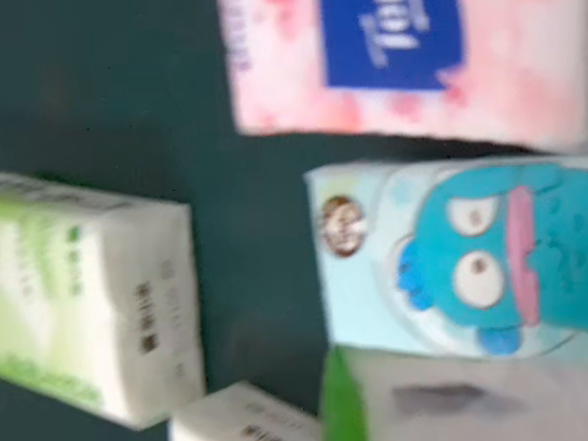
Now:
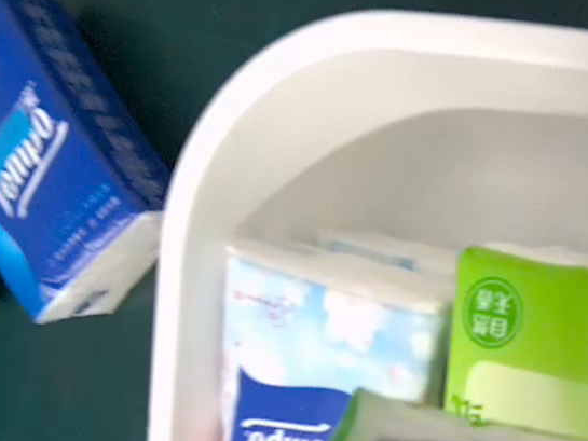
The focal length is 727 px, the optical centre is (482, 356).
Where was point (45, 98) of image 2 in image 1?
out of view
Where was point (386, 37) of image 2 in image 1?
out of view
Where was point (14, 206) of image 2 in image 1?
out of view
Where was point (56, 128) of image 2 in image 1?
out of view
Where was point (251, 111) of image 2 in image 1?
out of view
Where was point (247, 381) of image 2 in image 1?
out of view
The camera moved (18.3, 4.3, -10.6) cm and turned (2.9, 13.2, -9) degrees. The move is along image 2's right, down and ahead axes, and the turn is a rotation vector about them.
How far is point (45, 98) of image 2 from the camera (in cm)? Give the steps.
In image 1: out of view, so can't triangulate
Depth ≈ 20.2 cm
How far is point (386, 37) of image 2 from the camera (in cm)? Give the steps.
In image 1: out of view, so can't triangulate
Depth ≈ 13.6 cm
